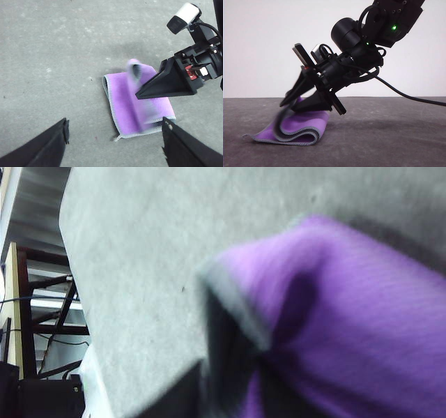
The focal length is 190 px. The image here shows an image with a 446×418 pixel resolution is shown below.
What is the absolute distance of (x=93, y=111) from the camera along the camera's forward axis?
332mm

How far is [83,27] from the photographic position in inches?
17.32

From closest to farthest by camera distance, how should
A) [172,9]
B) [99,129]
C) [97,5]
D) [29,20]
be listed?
[99,129], [29,20], [97,5], [172,9]

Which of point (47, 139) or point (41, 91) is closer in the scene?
point (47, 139)

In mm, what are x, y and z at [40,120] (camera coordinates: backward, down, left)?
(-300, 59, 111)

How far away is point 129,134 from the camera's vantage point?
1.051 ft

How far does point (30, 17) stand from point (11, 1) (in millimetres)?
61

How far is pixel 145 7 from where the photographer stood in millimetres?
555

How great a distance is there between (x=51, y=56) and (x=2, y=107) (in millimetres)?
127

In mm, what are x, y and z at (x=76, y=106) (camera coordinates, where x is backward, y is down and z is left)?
(-329, 40, 61)

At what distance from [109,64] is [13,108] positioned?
0.196 m

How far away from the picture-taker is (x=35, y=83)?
13.08 inches

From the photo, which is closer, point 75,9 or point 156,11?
point 75,9

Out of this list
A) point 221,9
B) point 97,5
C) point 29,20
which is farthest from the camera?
point 97,5

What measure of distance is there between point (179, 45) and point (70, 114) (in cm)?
34.7

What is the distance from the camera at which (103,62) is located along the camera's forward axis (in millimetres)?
398

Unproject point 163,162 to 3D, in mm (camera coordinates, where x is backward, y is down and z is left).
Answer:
(-316, 132, -87)

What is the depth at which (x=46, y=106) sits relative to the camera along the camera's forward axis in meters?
0.315

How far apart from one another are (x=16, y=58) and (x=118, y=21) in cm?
26.3

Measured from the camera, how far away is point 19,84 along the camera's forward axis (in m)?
0.323

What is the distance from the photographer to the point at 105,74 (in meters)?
0.383

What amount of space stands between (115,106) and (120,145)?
0.067 meters
